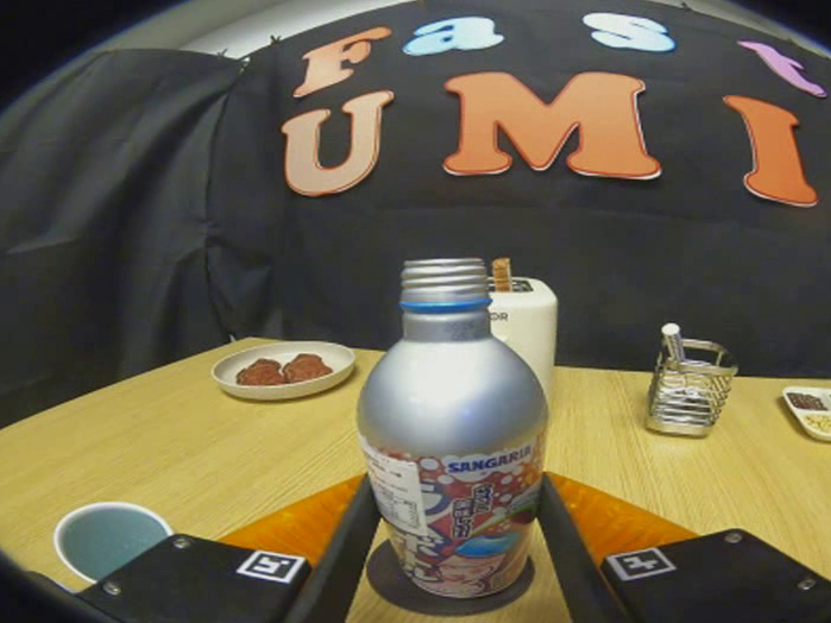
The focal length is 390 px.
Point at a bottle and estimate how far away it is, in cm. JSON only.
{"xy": [449, 406], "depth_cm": 10.5}
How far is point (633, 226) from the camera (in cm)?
57.6
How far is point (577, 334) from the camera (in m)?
0.68
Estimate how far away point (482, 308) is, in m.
0.11
